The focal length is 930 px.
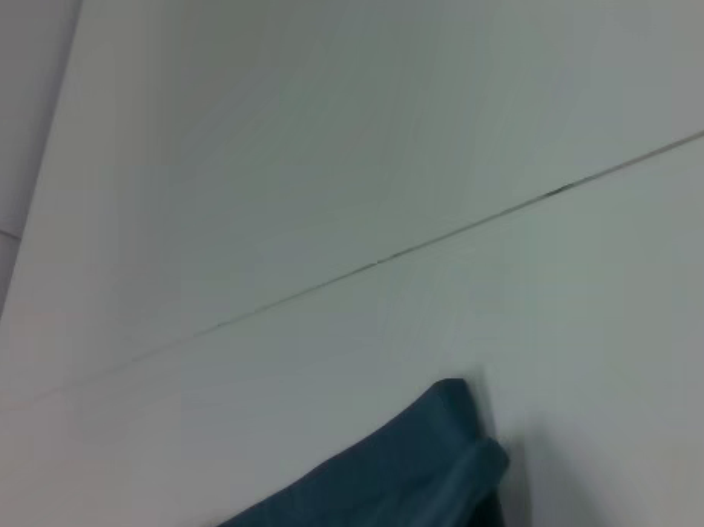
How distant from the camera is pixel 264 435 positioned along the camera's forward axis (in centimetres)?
57.1

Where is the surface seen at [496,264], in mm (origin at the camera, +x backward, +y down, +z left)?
(-475, 0, -74)

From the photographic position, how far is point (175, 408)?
2.171ft

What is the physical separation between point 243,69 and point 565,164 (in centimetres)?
39.4

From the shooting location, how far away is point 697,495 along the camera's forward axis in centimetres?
35.1

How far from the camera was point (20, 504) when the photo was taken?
2.592ft

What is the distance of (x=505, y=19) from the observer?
0.543 meters

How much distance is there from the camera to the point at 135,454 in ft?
2.232

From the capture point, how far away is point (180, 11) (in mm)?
940

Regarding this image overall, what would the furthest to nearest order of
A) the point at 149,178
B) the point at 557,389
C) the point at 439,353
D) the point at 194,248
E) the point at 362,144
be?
the point at 149,178
the point at 194,248
the point at 362,144
the point at 439,353
the point at 557,389

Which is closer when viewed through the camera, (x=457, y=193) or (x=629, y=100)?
(x=629, y=100)

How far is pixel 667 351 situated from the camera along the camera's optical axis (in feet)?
1.252

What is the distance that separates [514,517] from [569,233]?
0.135m

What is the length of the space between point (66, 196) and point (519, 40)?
606mm

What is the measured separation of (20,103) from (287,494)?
2.481ft

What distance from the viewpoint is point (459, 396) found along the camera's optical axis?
45.8 centimetres

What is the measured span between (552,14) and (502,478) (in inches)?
10.13

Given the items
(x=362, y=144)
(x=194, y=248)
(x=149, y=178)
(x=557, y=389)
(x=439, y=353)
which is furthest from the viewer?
(x=149, y=178)

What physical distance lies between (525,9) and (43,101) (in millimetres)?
758

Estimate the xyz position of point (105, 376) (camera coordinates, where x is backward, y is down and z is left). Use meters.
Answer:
(-0.764, 0.091, 0.199)

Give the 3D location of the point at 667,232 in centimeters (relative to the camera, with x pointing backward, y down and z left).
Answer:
(-40.3, -1.4, -13.8)

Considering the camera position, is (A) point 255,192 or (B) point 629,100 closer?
(B) point 629,100

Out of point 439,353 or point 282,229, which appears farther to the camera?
point 282,229
